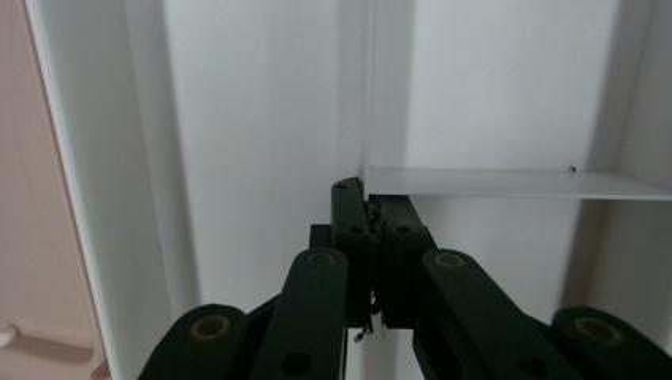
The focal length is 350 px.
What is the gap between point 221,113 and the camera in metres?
0.16

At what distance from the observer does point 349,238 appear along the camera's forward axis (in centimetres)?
8.0

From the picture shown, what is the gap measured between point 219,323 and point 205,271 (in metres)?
0.14

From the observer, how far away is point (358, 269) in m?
0.08

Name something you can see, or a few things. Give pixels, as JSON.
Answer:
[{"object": "thin white divider", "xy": [507, 184]}]

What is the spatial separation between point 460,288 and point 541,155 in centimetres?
10.8

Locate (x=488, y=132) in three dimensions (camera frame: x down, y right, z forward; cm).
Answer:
(-2.5, 6.5, 14.6)

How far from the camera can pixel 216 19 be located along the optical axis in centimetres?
14.2

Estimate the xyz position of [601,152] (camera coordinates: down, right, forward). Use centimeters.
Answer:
(-1.5, 10.7, 13.8)

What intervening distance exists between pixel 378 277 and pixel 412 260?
11 millimetres

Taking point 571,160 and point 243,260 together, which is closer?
point 571,160

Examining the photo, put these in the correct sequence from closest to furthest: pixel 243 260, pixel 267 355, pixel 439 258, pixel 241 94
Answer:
pixel 267 355
pixel 439 258
pixel 241 94
pixel 243 260

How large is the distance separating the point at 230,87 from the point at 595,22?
145 mm

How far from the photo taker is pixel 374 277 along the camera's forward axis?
0.273ft

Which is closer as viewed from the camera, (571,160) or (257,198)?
(571,160)

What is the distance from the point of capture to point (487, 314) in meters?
0.06

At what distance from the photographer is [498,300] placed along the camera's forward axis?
60 mm

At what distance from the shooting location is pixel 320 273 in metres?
0.07
